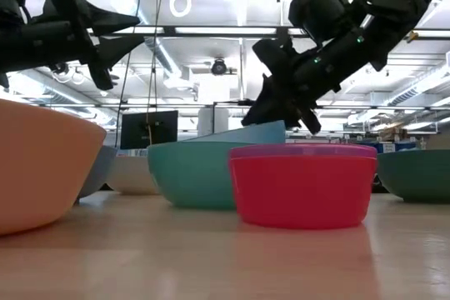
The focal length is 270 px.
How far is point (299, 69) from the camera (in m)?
0.383
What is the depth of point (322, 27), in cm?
38.1
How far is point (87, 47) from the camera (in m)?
0.420
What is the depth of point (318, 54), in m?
0.378
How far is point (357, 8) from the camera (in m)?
0.366
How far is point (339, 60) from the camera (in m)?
0.366
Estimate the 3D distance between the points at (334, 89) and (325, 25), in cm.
8.8
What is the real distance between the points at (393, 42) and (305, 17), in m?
0.128
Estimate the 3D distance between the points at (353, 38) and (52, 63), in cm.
43.6
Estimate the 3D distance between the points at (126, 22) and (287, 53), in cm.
25.1
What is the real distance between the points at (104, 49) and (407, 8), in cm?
45.5
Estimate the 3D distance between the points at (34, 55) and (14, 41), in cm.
2.6
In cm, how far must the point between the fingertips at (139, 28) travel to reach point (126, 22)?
3.4
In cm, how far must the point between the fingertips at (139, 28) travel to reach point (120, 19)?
3.8
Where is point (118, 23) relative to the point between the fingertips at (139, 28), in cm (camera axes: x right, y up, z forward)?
-1.5, -1.1, -4.1
